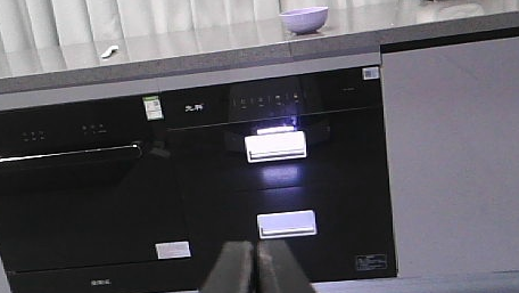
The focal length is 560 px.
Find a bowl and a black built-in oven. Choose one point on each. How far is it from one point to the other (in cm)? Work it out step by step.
Bowl: pixel (296, 22), depth ≈ 149.5 cm
Black built-in oven: pixel (114, 196), depth ≈ 159.4 cm
Offset across the image ≈ 69.3 cm
Depth offset = 159.4 − 149.5 = 9.9 cm
Distance = √(offset across the image² + depth offset²) = √(69.3² + 9.9²) = 70.0 cm
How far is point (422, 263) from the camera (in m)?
1.545
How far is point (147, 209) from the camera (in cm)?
160.2
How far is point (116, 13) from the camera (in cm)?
207.3
